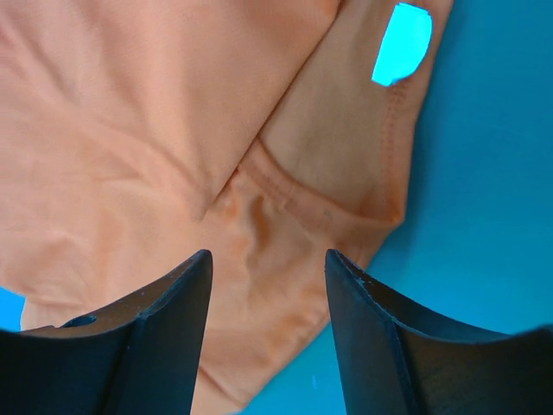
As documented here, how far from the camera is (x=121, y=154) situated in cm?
18.7

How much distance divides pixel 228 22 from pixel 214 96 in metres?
0.030

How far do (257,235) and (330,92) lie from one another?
8.0 centimetres

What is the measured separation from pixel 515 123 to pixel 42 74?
0.232 m

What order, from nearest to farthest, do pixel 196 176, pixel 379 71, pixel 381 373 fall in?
pixel 381 373 → pixel 379 71 → pixel 196 176

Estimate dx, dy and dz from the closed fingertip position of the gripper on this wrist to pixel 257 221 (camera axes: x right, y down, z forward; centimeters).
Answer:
(-0.5, -1.5, 2.5)

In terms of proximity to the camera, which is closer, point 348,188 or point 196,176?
point 348,188

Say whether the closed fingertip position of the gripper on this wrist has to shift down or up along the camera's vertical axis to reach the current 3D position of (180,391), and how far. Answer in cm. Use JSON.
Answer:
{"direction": "down", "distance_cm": 3.3}

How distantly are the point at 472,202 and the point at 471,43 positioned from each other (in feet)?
0.202

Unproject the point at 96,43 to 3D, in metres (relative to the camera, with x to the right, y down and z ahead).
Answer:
(-0.085, -0.079, 0.159)

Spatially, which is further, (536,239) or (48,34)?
(48,34)

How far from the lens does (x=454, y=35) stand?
0.121m

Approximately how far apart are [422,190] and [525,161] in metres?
0.039

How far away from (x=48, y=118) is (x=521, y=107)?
0.235 m

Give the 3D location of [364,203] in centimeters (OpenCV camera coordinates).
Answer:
(4.0, -0.3, 15.1)

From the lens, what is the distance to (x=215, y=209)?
180mm

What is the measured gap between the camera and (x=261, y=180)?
0.533 ft

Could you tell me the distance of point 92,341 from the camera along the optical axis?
0.052 metres

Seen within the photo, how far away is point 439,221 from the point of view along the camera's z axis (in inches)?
5.82

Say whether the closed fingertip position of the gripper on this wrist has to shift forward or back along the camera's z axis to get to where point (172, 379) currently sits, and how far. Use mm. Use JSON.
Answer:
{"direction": "back", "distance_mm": 58}

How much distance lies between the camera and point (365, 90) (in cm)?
13.3

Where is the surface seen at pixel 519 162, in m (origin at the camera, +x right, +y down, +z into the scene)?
(0.095, -0.019, 0.130)

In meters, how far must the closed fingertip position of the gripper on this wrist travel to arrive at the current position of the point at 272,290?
0.045

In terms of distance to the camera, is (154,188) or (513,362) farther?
(154,188)

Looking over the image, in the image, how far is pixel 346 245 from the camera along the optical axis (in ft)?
0.527

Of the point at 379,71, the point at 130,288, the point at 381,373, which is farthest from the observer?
the point at 130,288

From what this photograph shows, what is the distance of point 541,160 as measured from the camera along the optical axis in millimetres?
127
